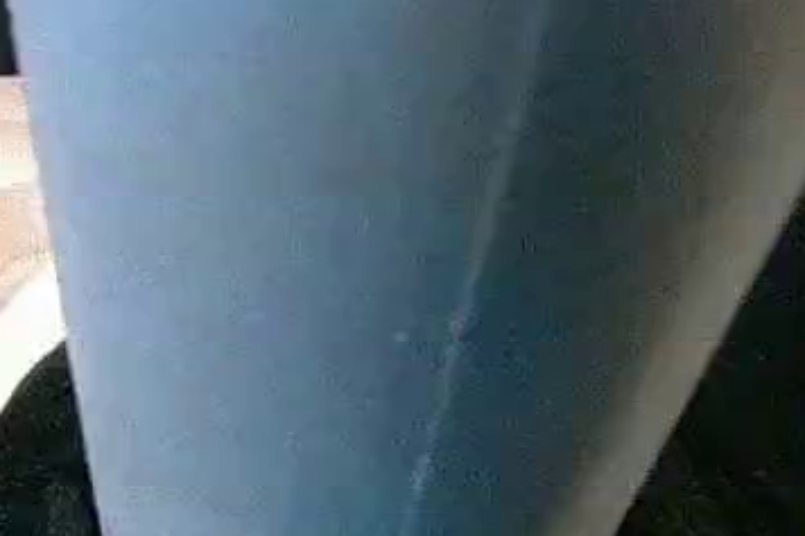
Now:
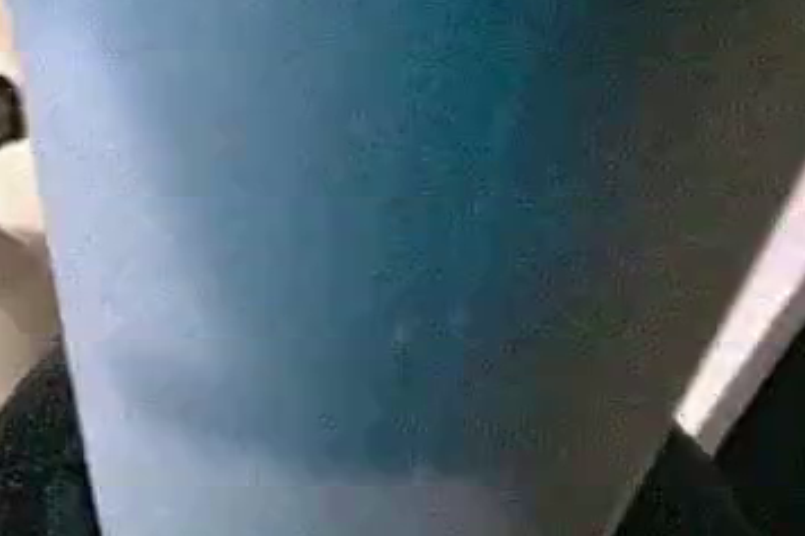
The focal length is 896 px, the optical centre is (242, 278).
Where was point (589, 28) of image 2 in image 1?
on the gripper
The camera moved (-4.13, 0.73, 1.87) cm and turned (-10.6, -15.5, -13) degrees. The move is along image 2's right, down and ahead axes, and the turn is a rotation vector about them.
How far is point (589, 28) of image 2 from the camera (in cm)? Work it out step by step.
Same point in image 1: it moves with the camera, so can't triangulate
Depth by eye ≈ 3.6 cm
